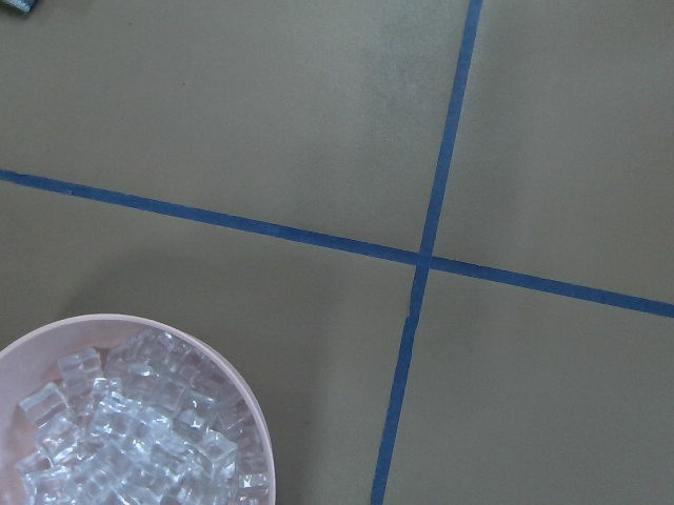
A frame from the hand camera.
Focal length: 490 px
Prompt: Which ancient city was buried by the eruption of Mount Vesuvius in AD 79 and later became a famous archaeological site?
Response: Pompeii was buried by the eruption of Mount Vesuvius in AD 79.

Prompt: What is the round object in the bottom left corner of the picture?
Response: A pale pink bowl

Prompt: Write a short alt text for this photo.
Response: A pale pink bowl of clear cubes sits on a grey surface marked with crossing blue lines.

Prompt: dist the point at (137, 421) to the spot at pixel (104, 84)?
Response: It comes to 10.6 inches.

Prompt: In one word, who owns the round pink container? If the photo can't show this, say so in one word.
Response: Unknown

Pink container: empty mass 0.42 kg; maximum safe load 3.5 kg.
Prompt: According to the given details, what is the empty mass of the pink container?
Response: 0.42 kg

